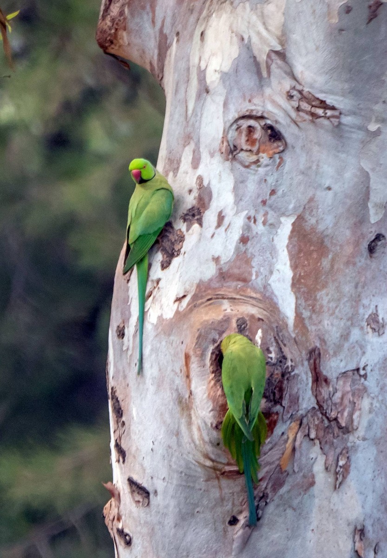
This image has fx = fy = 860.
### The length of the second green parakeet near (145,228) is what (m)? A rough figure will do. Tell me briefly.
Approximately 0.4 meters.

